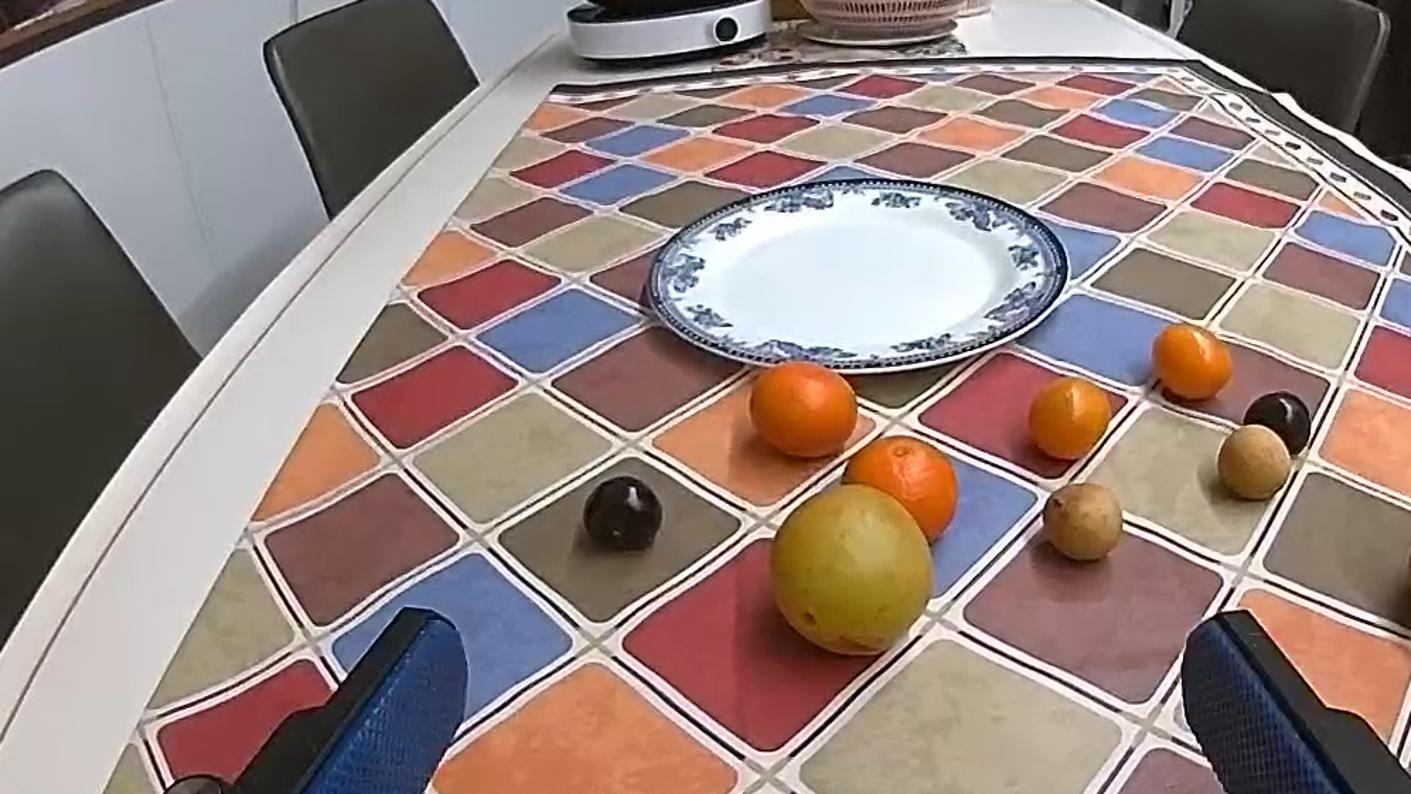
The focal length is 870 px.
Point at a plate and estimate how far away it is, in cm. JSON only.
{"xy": [837, 273], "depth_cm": 46.5}
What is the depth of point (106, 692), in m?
0.23
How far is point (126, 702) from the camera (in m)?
0.23
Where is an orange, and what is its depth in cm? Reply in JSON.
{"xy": [907, 472], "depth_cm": 28.2}
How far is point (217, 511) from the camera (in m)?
0.32
